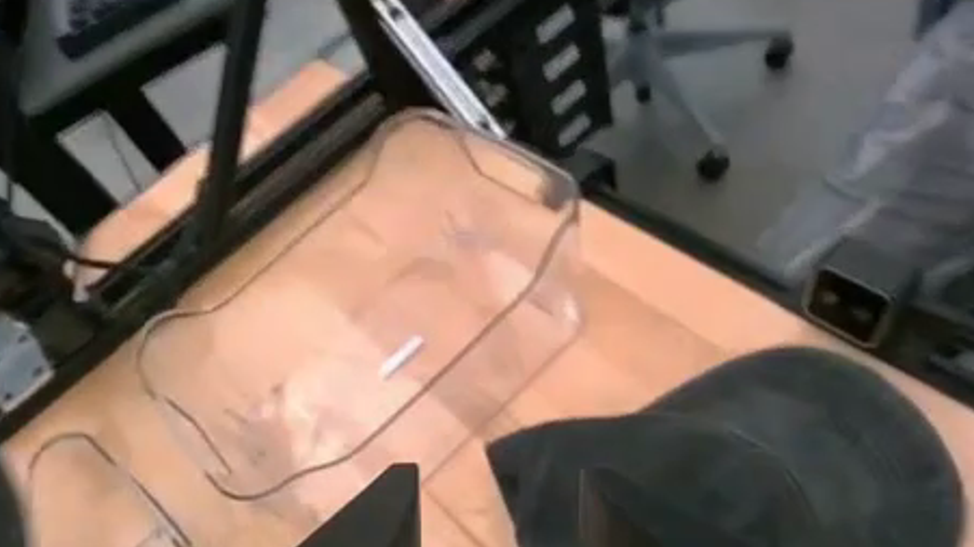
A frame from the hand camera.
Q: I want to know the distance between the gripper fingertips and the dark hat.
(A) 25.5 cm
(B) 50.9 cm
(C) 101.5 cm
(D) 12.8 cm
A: A
